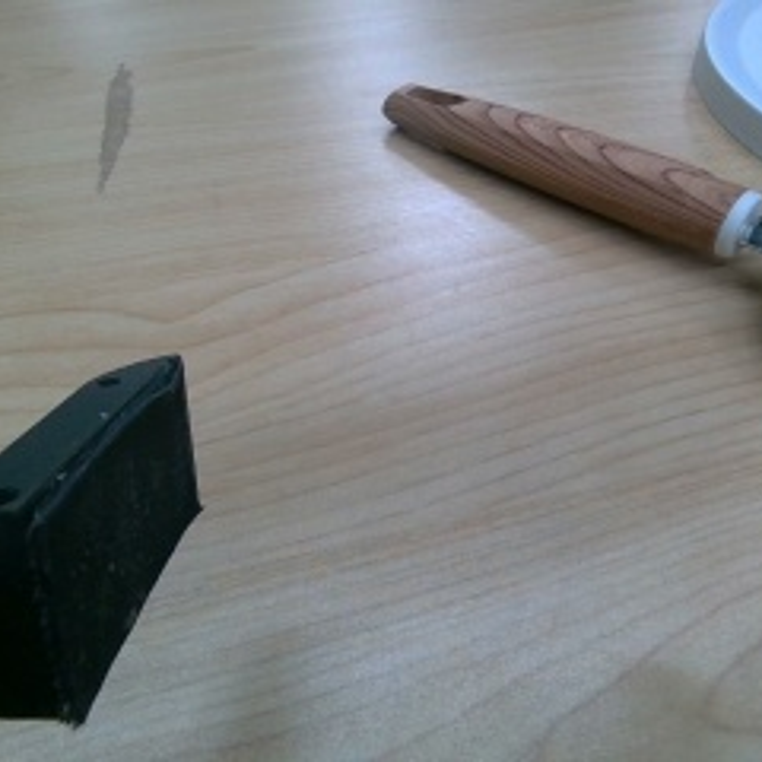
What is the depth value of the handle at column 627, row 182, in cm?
18.1

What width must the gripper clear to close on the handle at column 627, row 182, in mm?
19

